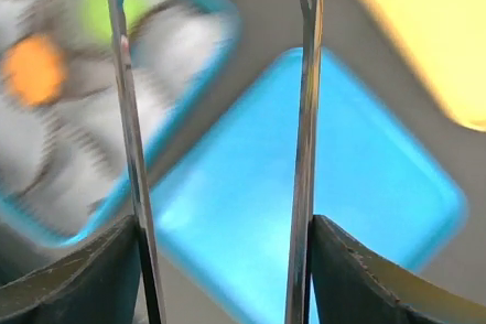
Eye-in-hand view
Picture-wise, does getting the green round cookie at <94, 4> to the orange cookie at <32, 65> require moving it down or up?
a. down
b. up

a.

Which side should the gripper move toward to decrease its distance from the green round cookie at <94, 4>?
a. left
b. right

a.

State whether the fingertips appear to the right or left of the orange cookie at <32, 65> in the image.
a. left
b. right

b.

